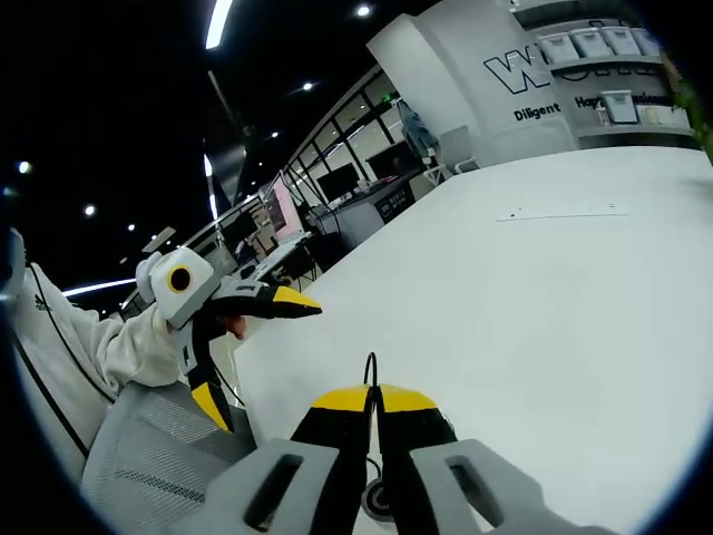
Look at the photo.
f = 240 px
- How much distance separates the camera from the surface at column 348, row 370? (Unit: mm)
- The depth is 290 mm.
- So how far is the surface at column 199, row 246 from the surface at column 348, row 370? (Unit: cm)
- Around 580.9 cm, point to point.
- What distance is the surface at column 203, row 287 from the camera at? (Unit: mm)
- It's about 202 mm away.
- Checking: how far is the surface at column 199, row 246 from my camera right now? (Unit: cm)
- It's 451.6 cm away.
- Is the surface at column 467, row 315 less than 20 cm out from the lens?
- Nope.
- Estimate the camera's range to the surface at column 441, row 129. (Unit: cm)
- Approximately 199.2 cm.
